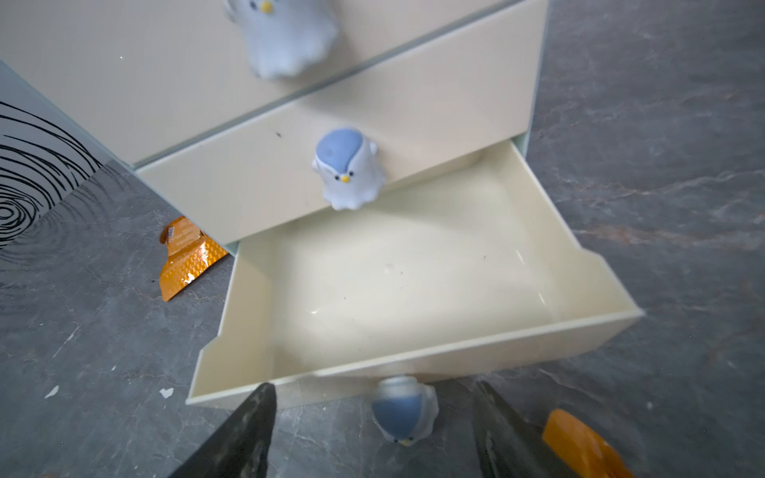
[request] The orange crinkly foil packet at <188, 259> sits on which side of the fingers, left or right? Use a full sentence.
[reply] The orange crinkly foil packet at <188, 259> is positioned to the gripper's left.
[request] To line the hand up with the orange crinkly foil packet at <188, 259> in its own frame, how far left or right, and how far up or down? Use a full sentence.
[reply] Move the gripper 15.9 cm to the left and 2.8 cm down.
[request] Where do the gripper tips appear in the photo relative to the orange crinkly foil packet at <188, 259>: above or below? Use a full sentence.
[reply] In the photo, the gripper tips are below the orange crinkly foil packet at <188, 259>.
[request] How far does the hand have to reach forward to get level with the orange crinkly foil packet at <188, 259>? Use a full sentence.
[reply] The approach-axis offset between the TCP and the orange crinkly foil packet at <188, 259> is 13.1 cm.
